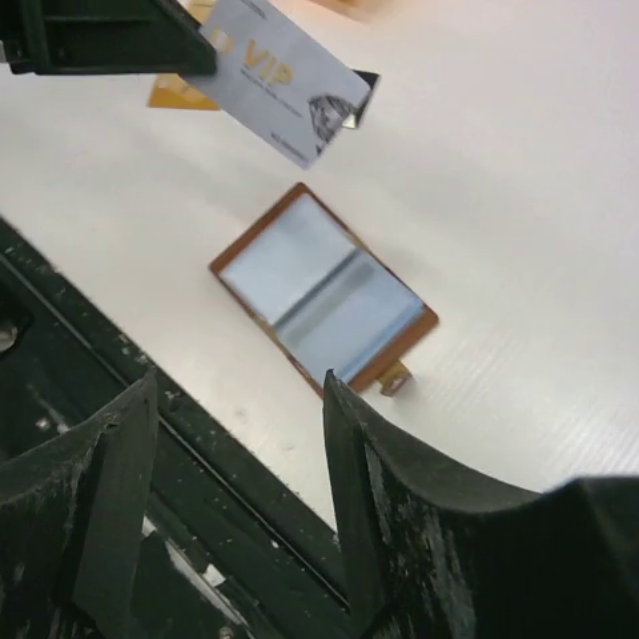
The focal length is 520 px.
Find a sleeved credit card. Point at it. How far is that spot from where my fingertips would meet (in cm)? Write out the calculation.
Where the fingertips would meet: at (239, 391), depth ≈ 14.9 cm
Sleeved credit card: at (278, 83), depth ≈ 26.1 cm
Forward = object depth - fingertip depth = 26.1 - 14.9 = 11.2 cm
Right of the fingertips ≈ 1.5 cm
Down from the fingertips ≈ -14.0 cm
Total distance = sqrt(forward^2 + right^2 + down^2) = sqrt(11.2^2 + 1.5^2 + (-14.0)^2) = 18.0 cm
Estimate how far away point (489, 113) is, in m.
0.400
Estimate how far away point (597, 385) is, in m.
0.337
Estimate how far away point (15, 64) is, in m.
0.243
